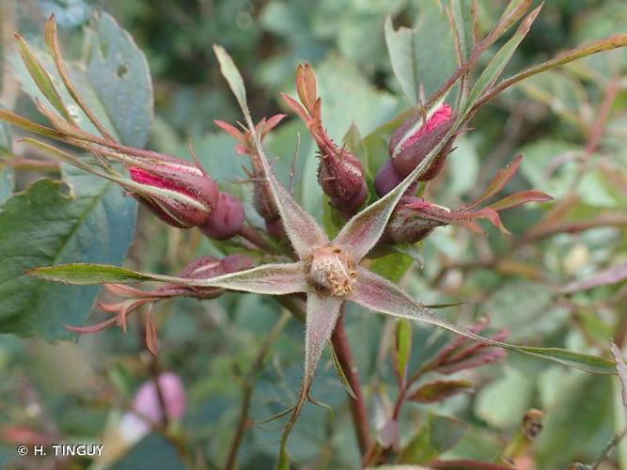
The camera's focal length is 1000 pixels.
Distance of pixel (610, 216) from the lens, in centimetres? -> 15.9cm.
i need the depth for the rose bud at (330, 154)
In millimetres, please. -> The camera is 88mm from the rose bud at (330, 154).
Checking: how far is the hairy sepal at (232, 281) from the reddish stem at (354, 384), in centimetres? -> Straight line: 2.5cm.
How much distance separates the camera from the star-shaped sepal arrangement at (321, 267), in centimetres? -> I'd say 8.4cm.
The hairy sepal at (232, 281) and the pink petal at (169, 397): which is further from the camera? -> Farther: the pink petal
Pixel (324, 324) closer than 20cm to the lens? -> Yes.
